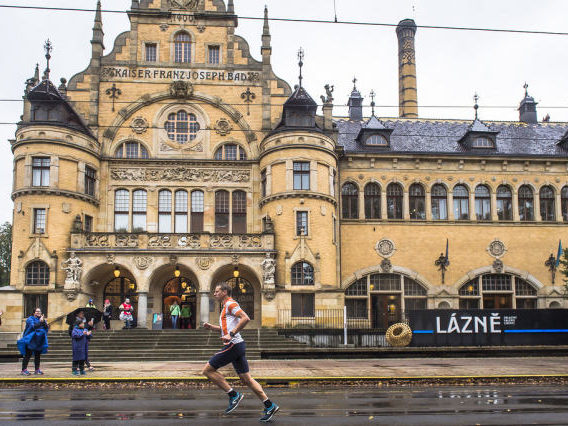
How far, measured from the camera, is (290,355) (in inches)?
838

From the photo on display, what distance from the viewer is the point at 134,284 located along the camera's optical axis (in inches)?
1181

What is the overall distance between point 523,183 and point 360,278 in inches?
445

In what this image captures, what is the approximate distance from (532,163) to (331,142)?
12.4 metres

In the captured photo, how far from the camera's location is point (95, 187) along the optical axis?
1207 inches

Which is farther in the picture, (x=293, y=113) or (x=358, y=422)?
(x=293, y=113)

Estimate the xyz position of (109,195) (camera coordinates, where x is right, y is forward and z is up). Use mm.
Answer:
(-9432, 30937, 946)

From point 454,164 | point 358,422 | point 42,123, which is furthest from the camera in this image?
point 454,164

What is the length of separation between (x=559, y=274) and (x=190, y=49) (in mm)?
24755

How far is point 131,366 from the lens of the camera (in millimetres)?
17882

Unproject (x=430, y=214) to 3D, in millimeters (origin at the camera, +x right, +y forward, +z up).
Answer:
(8369, 32734, -86)

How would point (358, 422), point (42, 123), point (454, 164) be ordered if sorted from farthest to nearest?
point (454, 164), point (42, 123), point (358, 422)

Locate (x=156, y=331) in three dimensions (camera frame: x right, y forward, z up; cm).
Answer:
(-569, 2557, -529)

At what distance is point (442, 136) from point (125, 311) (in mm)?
21586

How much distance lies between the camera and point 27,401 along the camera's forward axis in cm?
994

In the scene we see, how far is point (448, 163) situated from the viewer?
3339 centimetres

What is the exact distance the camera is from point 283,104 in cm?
3167

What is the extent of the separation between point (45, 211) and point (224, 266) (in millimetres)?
9141

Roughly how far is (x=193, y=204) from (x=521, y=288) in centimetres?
1921

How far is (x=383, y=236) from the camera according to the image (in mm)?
32229

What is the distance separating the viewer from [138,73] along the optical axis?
32.0m

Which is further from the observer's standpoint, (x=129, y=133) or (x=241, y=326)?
(x=129, y=133)

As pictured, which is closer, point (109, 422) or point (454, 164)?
point (109, 422)
